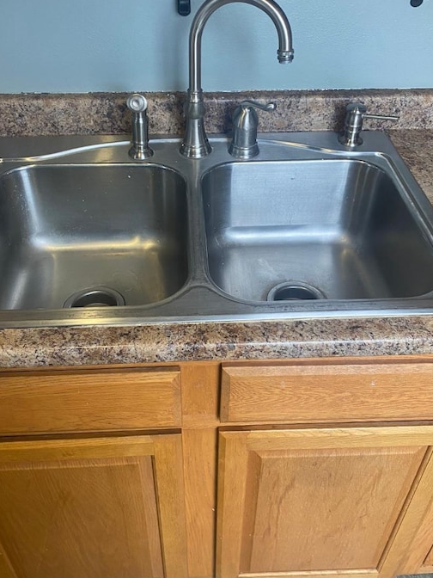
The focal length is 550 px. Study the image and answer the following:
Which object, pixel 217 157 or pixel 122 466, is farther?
pixel 217 157

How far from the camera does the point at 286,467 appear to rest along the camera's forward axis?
38.6 inches

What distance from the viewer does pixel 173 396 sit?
2.78 feet

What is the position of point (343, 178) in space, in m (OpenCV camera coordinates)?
(0.27, -0.24, 1.17)

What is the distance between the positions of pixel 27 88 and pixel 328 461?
0.96 meters

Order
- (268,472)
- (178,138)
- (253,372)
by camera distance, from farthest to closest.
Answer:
1. (178,138)
2. (268,472)
3. (253,372)

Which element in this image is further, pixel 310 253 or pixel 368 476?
pixel 310 253

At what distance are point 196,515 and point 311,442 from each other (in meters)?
0.30

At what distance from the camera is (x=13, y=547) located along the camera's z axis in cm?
109

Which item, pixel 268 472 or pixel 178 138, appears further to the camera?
pixel 178 138

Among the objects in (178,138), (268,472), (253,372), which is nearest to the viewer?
(253,372)

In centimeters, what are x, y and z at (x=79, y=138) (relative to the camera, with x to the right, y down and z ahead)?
(-30, -33, 117)

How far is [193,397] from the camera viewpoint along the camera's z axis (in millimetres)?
865

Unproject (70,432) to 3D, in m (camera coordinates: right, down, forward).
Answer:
(-0.24, 0.23, 0.89)

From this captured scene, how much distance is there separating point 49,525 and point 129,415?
1.15ft

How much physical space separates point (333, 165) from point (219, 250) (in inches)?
11.8

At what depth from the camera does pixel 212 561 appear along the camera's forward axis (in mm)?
1203

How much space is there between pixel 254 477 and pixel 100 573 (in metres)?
0.45

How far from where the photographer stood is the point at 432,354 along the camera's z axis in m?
0.83

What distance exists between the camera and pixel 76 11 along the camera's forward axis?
1.07 m

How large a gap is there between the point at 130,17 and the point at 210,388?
2.47ft

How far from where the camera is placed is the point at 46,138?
117 cm

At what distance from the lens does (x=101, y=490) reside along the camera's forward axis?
0.99 metres
